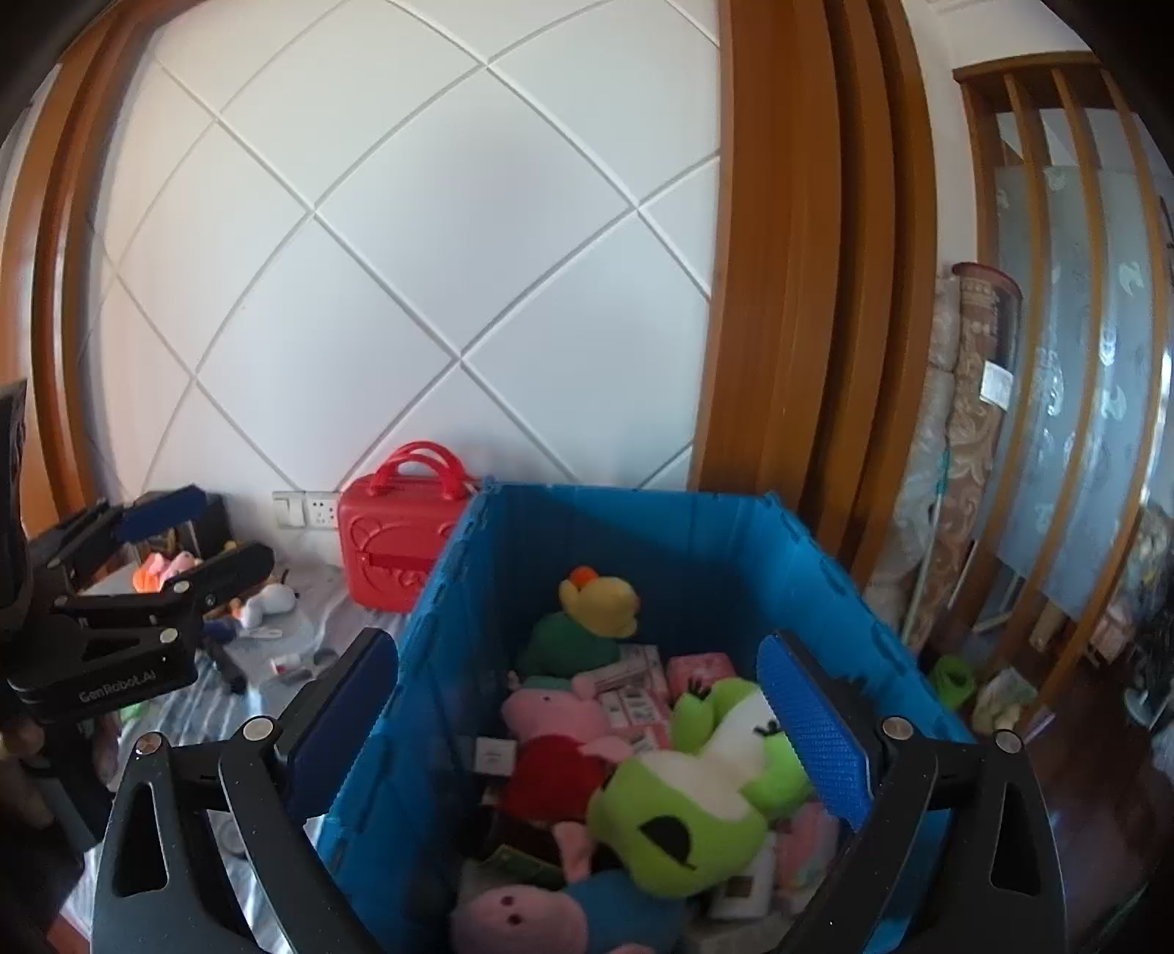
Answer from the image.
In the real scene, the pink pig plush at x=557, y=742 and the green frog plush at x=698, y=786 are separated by 18.0 centimetres, point to point.
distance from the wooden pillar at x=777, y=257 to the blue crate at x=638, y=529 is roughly 51.4 centimetres
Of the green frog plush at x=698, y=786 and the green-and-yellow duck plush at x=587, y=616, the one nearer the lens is the green frog plush.
